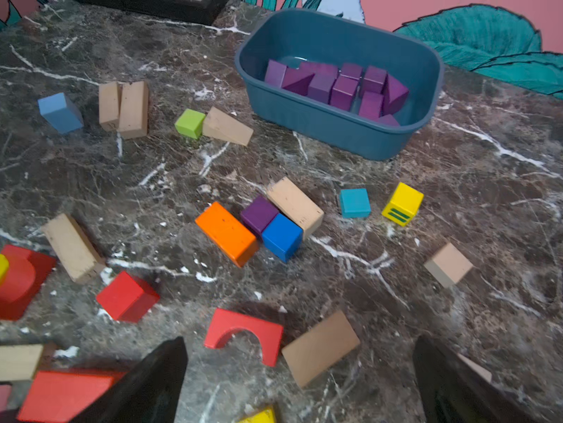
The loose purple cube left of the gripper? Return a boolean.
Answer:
true
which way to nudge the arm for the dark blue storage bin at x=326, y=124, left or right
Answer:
right
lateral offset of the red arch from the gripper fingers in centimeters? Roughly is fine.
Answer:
4 centimetres to the left
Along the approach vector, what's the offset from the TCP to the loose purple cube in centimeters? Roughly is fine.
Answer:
approximately 16 centimetres
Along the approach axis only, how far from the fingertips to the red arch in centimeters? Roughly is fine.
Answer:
approximately 8 centimetres
